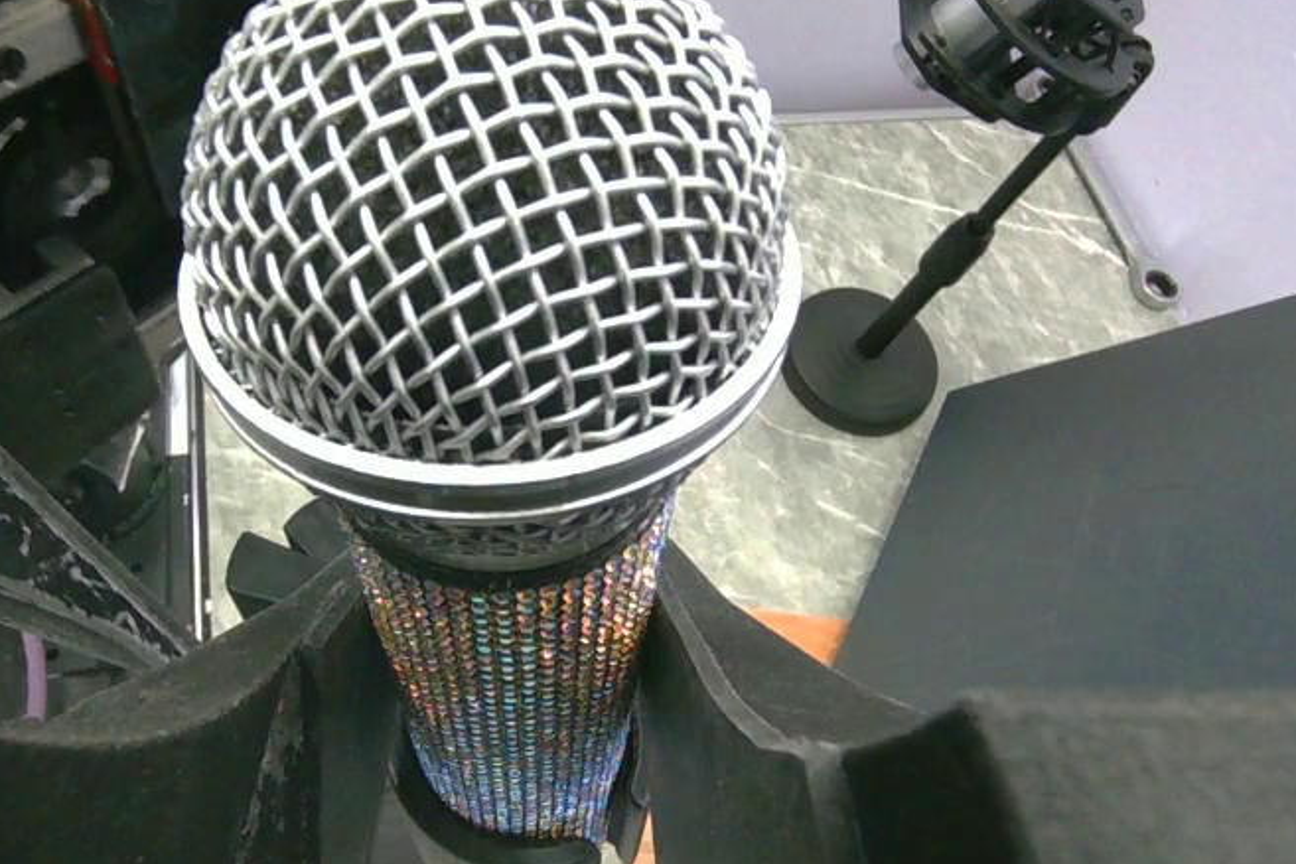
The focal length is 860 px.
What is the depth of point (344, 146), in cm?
6.6
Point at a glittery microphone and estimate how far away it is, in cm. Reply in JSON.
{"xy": [492, 253], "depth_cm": 6.5}
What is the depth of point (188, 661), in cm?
8.9
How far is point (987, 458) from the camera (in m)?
0.481
